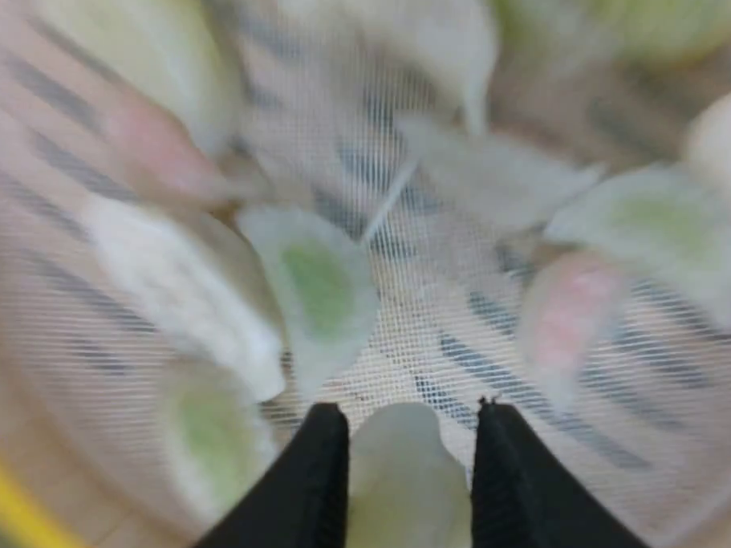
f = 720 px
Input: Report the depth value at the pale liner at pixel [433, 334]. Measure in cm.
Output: approx. 18.9 cm
